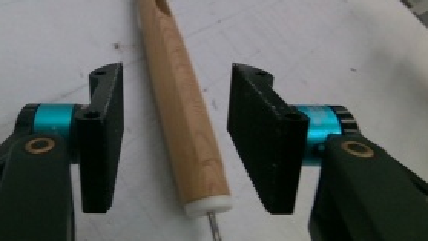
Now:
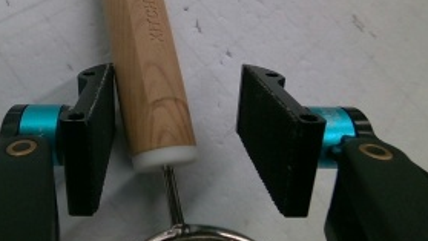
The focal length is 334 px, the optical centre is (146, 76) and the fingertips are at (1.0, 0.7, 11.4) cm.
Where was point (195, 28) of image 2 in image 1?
[212, 106]
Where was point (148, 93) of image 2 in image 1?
[199, 154]
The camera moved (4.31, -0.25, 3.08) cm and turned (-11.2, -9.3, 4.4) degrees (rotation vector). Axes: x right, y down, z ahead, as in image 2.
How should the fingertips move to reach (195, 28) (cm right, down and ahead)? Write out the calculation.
In image 1: (212, 106)
Lens distortion: small
Without the rotation = (212, 106) rotated by (11.2, 9.3, -4.4) degrees = (271, 33)
Parallax in x = 271 − 195 = 76 px
Pixels from centre = 271 − 146 = 125 px
Depth = (focal length × move right − pixels from centre × move ahead) ÷ parallax = (334 × 4.31 − 125 × 3.08) ÷ 76 = (1439.54 − 385) ÷ 76 = 1054.54 ÷ 76 = 13.9 cm
Right of the camera = (x − centre x) × depth ÷ focal length = (195 − 146) × 13.9 ÷ 334 = 2.0 cm
Down from the camera = (y − centre y) × depth ÷ focal length = (28 − 76) × 13.9 ÷ 334 = -2.0 cm
Offset = (right, down, depth) − fingertips = (2.0, -2.0, 13.9) − (1.0, 0.7, 11.4) = (1.0, -2.7, 2.5) cm
Between the fingers? no
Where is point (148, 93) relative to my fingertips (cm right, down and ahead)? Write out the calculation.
In image 1: (199, 154)
Lens distortion: small
Without the rotation = (199, 154) rotated by (11.2, 9.3, -4.4) degrees = (258, 83)
Parallax in x = 258 − 148 = 110 px
Pixels from centre = 258 − 146 = 112 px
Depth = (focal length × move right − pixels from centre × move ahead) ÷ parallax = (334 × 4.31 − 112 × 3.08) ÷ 110 = (1439.54 − 344.96) ÷ 110 = 1094.58 ÷ 110 = 10.0 cm
Right of the camera = (x − centre x) × depth ÷ focal length = (148 − 146) × 10.0 ÷ 334 = 0.1 cm
Down from the camera = (y − centre y) × depth ÷ focal length = (93 − 76) × 10.0 ÷ 334 = 0.5 cm
Offset = (right, down, depth) − fingertips = (0.1, 0.5, 10.0) − (1.0, 0.7, 11.4) = (-0.9, -0.2, -1.4) cm
Between the fingers? yes
